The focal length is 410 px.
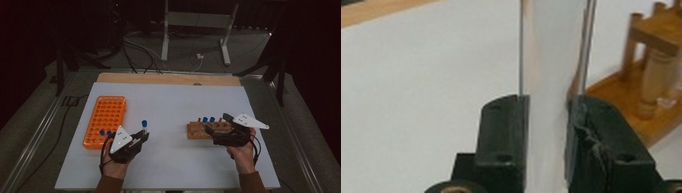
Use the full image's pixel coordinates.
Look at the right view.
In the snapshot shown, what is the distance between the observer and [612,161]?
0.242ft

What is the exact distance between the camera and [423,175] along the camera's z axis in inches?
10.56

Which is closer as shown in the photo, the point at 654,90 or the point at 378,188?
the point at 378,188

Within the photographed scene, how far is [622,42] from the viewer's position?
0.426 meters

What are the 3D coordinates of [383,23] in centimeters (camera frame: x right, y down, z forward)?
(-13.6, -7.7, 43.9)

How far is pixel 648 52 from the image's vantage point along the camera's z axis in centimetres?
33.3

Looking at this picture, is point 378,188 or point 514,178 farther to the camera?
point 378,188

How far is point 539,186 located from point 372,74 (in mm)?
306

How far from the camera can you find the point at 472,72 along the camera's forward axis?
36.9 cm

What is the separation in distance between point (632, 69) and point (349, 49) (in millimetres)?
260

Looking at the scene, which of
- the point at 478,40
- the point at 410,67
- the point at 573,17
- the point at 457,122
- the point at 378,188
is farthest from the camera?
the point at 478,40

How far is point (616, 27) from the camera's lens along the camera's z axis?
455 mm

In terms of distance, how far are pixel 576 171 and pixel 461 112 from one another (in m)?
0.241

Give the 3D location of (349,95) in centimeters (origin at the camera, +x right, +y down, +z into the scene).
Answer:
(-13.3, -0.1, 33.6)

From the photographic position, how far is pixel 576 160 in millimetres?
88

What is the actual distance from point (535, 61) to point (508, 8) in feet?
1.386

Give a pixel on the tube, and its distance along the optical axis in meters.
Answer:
(556,80), 0.074 meters

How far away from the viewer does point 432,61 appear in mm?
382
